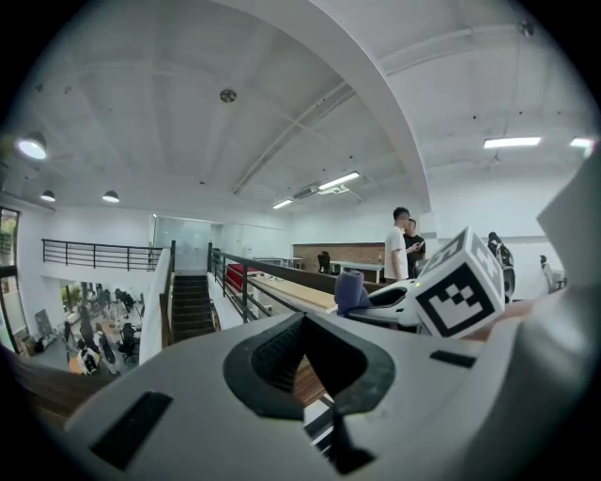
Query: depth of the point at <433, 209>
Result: About 2.834 metres.
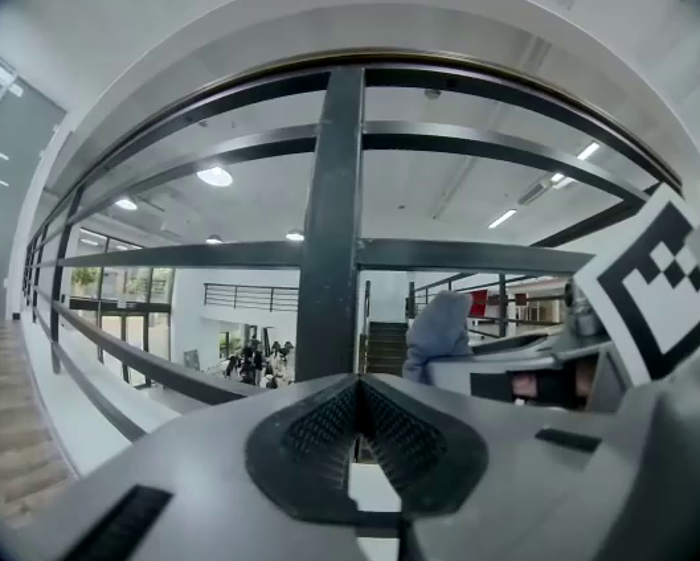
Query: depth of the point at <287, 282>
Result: About 7.021 metres.
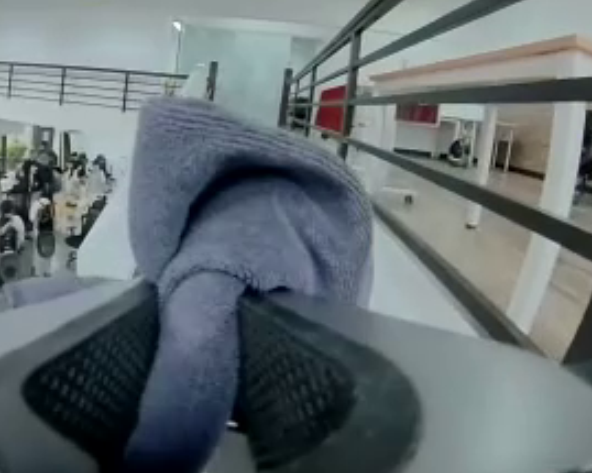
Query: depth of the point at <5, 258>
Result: About 3.701 metres.
